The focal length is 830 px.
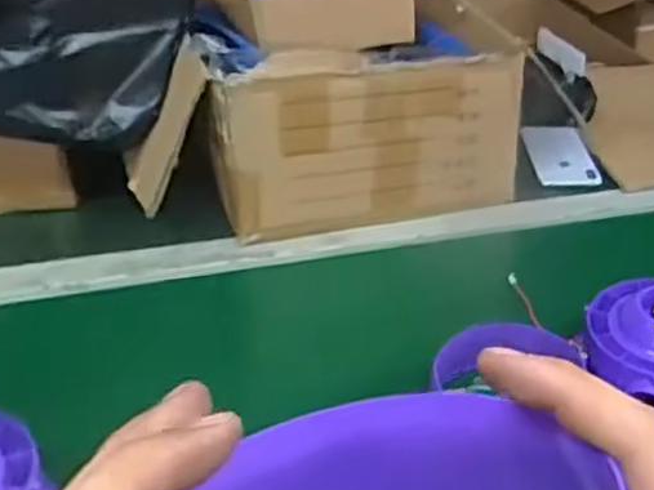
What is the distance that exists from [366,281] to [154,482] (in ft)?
2.50

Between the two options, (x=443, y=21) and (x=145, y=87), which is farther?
(x=443, y=21)

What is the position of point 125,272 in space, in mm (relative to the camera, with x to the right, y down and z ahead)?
(-166, 23, 825)

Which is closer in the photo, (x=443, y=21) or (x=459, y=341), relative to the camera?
(x=459, y=341)

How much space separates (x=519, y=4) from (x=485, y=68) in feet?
3.52

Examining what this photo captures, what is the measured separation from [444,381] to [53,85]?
422 mm

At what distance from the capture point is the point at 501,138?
839 millimetres

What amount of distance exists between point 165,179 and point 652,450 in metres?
0.66

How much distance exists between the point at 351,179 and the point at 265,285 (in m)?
0.16

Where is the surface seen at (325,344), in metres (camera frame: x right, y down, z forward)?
(0.007, 0.107, 0.936)

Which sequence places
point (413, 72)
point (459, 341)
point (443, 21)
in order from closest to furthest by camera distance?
point (459, 341), point (413, 72), point (443, 21)

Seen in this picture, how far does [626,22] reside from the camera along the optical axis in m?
2.45

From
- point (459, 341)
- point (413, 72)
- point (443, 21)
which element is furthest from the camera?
point (443, 21)

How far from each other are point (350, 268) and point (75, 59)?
0.33m

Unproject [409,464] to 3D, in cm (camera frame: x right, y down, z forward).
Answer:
(2.5, 6.3, 24.6)

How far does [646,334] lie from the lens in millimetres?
623

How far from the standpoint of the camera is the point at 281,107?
769 mm

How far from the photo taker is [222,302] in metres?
0.91

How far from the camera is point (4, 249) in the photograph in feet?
3.07

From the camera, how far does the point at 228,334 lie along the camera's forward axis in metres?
0.92

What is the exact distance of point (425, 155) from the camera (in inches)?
32.49

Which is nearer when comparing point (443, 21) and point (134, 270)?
point (134, 270)

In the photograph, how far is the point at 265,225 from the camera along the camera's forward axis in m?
0.83
